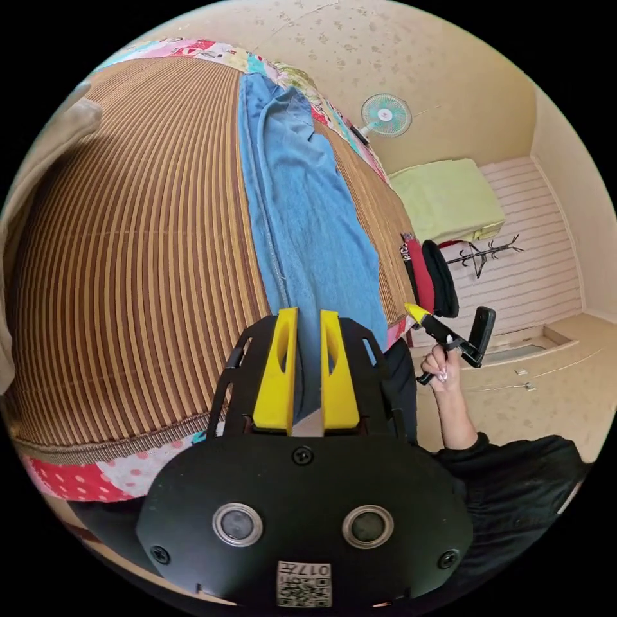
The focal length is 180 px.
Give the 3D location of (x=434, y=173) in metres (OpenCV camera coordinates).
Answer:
(1.565, -1.826, 1.596)

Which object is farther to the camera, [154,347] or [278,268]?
[278,268]

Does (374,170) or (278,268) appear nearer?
(278,268)

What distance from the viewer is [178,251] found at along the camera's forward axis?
0.453 ft

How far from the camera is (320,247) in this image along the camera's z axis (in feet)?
0.984

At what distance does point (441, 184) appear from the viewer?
1.595m

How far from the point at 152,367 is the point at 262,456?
0.409ft

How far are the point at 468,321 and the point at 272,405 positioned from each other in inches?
123.94

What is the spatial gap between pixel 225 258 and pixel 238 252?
0.057 feet

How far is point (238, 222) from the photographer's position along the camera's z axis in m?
0.194

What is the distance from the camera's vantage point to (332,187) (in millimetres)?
390

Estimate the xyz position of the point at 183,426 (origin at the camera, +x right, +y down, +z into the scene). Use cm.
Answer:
(-10.5, 9.0, 11.0)

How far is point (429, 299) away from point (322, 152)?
0.819 meters

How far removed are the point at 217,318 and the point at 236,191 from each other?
17.4cm

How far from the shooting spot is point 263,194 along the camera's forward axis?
0.224m

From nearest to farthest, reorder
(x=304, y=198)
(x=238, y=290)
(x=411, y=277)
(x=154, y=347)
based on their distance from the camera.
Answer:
(x=154, y=347)
(x=238, y=290)
(x=304, y=198)
(x=411, y=277)

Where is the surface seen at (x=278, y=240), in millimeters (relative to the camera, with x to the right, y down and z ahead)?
(-44, -99, 226)

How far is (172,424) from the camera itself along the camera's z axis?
10.4 centimetres

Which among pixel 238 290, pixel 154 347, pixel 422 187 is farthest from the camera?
pixel 422 187

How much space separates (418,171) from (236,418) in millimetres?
2889

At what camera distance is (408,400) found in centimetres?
51.5

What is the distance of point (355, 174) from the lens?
61.6 centimetres

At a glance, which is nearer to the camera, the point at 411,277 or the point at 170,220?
the point at 170,220
